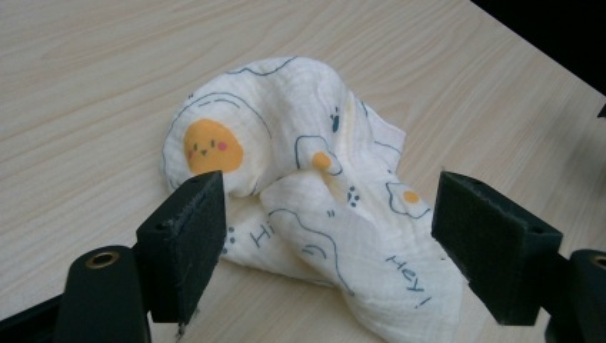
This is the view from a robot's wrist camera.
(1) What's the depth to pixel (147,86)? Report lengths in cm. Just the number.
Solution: 21.4
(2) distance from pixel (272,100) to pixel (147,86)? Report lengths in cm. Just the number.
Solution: 10.0
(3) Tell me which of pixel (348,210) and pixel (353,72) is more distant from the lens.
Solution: pixel (353,72)
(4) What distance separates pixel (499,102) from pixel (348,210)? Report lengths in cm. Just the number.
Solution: 23.2
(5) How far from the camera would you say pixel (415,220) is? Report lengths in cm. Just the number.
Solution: 17.7
